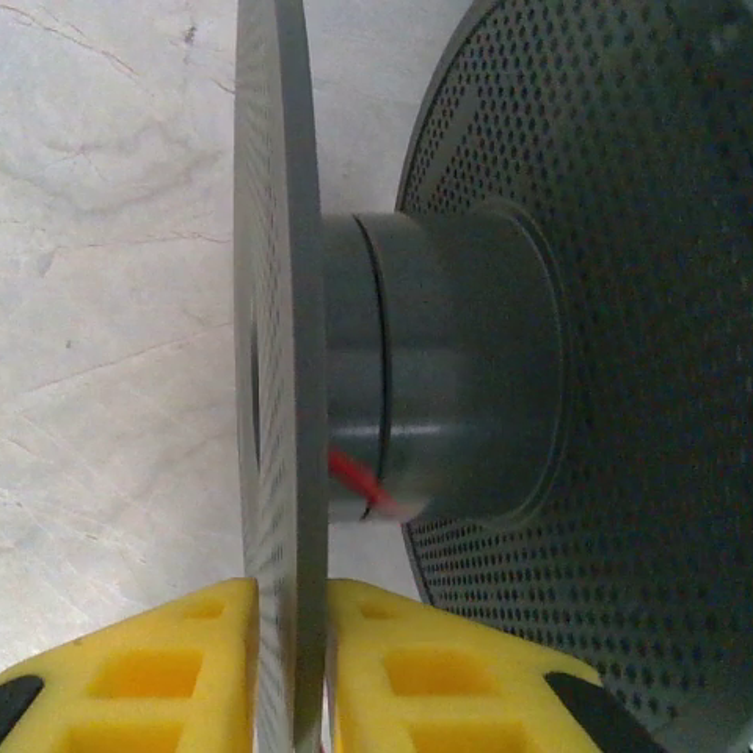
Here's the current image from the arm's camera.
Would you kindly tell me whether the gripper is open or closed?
The gripper is closed on the rim of a disc.
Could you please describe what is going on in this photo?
A yellow gripper is holding the rim of a dark grey, spool-like object with perforated round discs joined by a smooth cylindrical hub. A blurry red strip is visible near the hub. The background is a pale, marbled surface with faint veins.
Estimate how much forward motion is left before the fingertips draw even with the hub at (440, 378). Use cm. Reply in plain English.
4.9 centimeters along the approach axis.
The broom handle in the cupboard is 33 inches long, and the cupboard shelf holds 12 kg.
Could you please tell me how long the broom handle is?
The broom handle is 33 inches long.
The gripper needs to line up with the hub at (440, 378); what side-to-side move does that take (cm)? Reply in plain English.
Approximately 3.1 centimeters to the right.
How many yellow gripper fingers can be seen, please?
Two fingers
